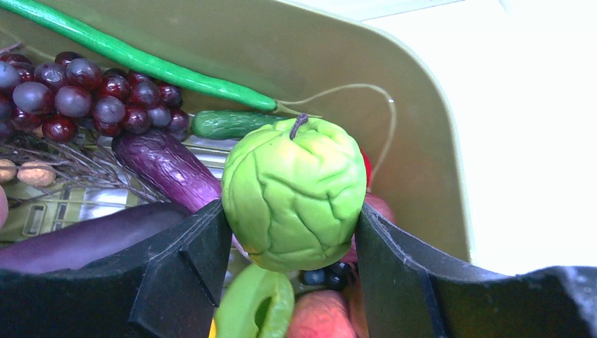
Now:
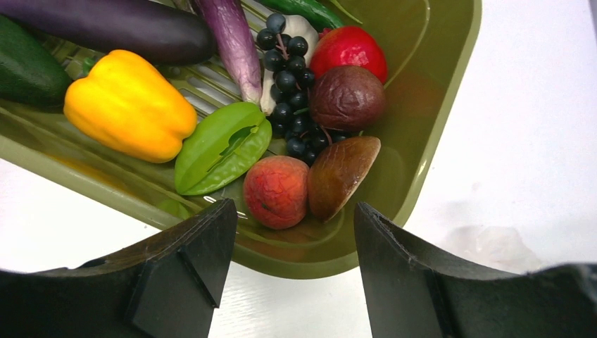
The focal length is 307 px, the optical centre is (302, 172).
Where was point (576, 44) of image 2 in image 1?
[514, 44]
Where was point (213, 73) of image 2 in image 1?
hidden
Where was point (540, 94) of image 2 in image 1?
[505, 105]
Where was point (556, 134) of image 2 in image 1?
[533, 137]
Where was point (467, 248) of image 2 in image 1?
hidden
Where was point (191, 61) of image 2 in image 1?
hidden
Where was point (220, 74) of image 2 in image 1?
hidden
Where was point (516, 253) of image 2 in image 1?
hidden
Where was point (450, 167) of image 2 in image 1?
hidden
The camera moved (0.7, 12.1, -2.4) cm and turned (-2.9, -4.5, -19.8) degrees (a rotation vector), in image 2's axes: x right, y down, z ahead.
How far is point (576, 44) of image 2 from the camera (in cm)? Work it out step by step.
Match in image 1: (514, 44)
Lens distortion: small
Corrected for the turn = (514, 44) rotated by (2.9, 4.5, 19.8) degrees = (593, 108)
Disparity in y = 108 - 44 = 64 px
Pixels from centre = 108 - 172 = -64 px
Depth = (focal length * move down - pixels from centre * move ahead) / disparity = (307 * 12.1 - (-64) * (-2.4)) / 64 = (3714.7 - 153.6) / 64 = 3561.1 / 64 = 55.6 cm
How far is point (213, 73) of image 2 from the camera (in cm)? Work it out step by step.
Match in image 1: hidden, so can't triangulate
Depth ~ 30.5 cm
